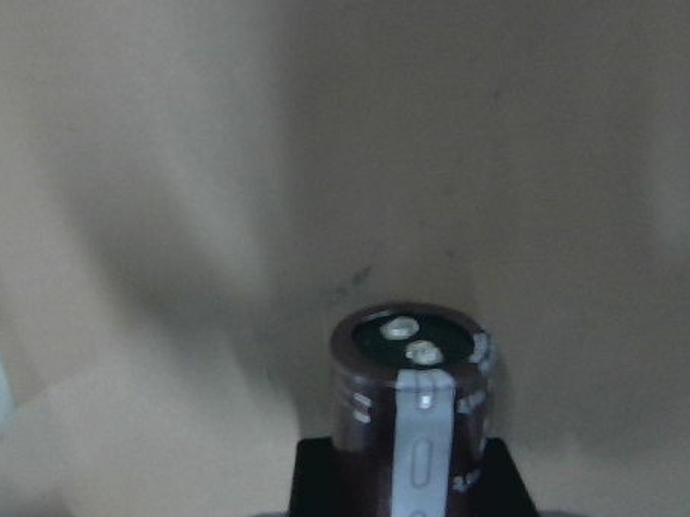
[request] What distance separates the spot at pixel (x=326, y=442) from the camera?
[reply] 15.6 centimetres
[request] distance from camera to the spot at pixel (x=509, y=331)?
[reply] 14.8 centimetres
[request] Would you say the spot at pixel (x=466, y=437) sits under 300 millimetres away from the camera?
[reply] yes
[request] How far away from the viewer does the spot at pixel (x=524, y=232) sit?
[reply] 13.9 centimetres
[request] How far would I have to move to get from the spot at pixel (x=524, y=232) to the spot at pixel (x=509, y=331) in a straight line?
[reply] 2.3 centimetres
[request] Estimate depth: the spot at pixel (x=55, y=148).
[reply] 14.4 centimetres
